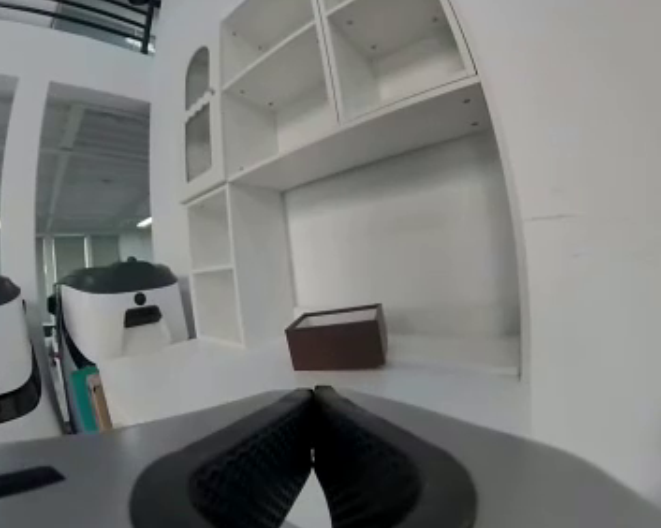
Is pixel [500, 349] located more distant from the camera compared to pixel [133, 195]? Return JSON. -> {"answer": false}
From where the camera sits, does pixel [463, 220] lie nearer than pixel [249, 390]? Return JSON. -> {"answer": false}
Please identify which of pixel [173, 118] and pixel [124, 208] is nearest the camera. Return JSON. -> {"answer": "pixel [173, 118]"}
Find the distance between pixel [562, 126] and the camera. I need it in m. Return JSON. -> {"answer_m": 0.494}
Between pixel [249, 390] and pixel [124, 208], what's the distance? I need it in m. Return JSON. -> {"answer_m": 5.264}
